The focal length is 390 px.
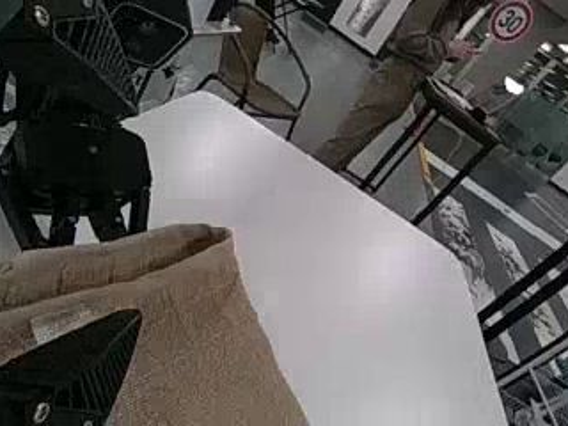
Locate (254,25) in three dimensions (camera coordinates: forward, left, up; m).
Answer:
(1.769, 0.135, 0.864)

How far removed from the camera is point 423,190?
147.84 inches

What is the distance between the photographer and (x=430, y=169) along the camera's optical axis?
440.4 cm

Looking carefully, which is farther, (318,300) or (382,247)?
(382,247)

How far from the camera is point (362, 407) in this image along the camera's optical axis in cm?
36.3

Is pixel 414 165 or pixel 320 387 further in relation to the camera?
pixel 414 165

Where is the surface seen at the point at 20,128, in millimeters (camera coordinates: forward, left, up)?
(240, 163, 52)

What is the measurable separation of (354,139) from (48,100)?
1751 millimetres

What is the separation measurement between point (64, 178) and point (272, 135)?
496 millimetres

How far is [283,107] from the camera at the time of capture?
203.5cm

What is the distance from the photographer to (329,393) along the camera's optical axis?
35.5 centimetres

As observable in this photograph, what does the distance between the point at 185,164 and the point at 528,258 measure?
4.38m

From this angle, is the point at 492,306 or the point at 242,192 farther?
the point at 492,306

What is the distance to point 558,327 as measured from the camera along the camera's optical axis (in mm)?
2936

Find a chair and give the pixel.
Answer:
(260, 75)

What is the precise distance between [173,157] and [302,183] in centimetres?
22.2

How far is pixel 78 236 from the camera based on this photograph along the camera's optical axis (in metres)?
0.36

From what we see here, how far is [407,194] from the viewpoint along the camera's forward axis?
3.43 meters

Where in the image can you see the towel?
(203,311)
